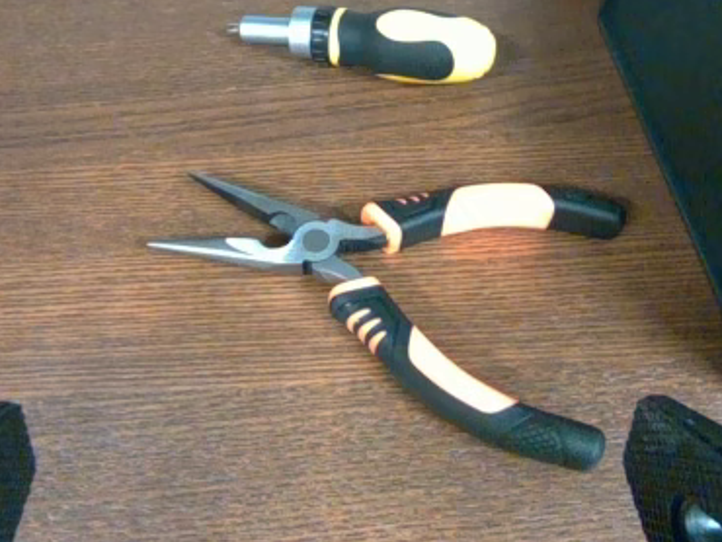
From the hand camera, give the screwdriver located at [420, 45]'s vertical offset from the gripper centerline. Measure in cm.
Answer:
2.0 cm up
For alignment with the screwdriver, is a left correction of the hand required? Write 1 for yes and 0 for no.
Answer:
0
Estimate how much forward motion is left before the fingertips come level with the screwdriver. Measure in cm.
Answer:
~18.3 cm
